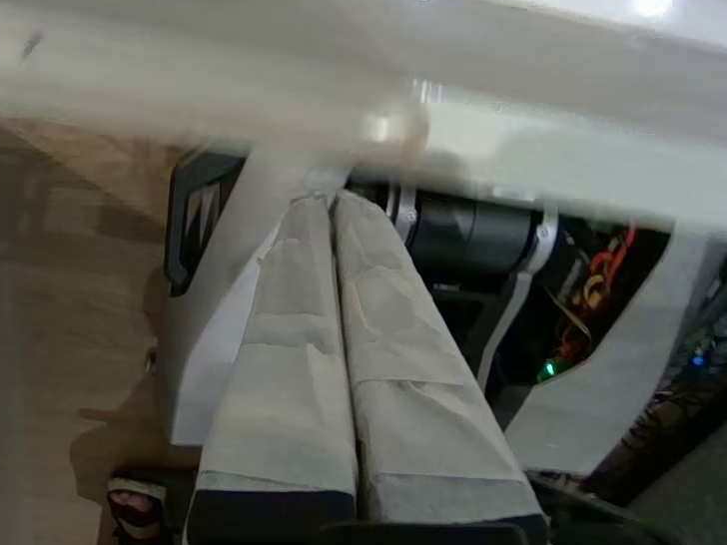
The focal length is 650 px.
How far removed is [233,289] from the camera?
0.617 meters

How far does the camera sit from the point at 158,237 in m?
0.890

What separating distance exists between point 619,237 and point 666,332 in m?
0.117

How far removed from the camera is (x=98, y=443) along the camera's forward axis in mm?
1110

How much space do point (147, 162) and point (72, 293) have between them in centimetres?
27.5

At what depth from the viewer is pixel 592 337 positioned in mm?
717

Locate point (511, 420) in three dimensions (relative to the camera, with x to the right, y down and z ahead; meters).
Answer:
(0.164, 0.168, 0.773)

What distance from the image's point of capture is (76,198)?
828mm

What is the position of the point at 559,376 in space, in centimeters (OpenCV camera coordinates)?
(20.8, 11.2, 74.0)

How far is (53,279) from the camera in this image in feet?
3.012

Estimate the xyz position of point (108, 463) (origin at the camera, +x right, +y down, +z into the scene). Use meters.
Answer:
(-0.459, 0.345, 1.126)

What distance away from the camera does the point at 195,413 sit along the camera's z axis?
0.714 metres

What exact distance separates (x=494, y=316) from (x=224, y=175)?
0.323 metres

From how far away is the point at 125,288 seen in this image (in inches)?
37.30

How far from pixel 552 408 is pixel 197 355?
0.402 meters

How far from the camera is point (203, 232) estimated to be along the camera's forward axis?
2.089ft

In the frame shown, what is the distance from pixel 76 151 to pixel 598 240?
61.7 cm
